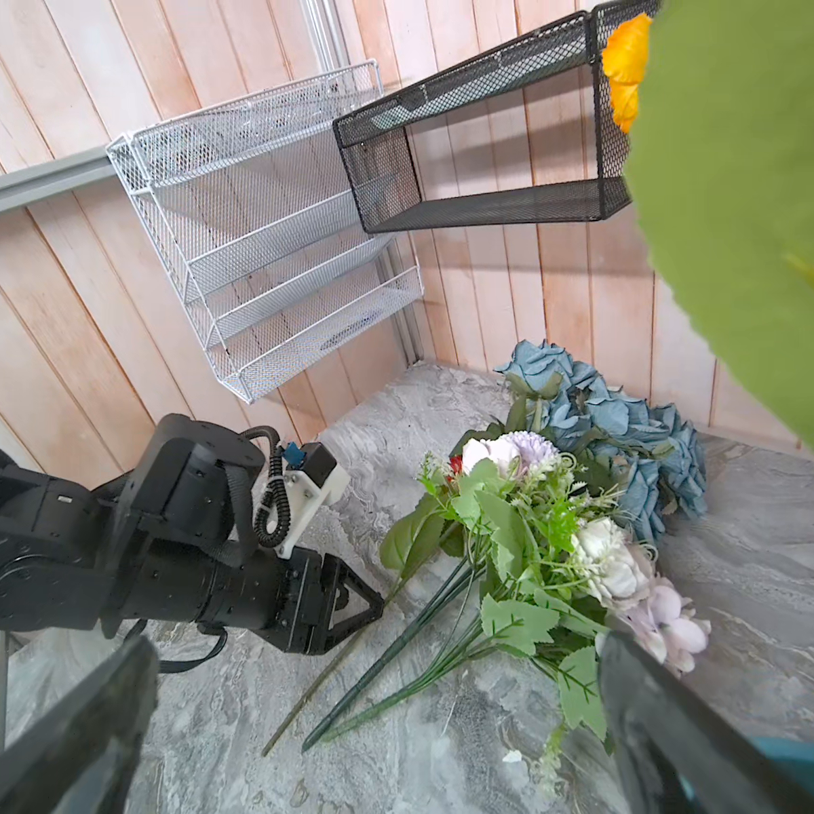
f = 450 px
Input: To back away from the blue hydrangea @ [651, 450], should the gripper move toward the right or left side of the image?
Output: left
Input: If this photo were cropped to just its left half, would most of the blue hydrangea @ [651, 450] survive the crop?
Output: no
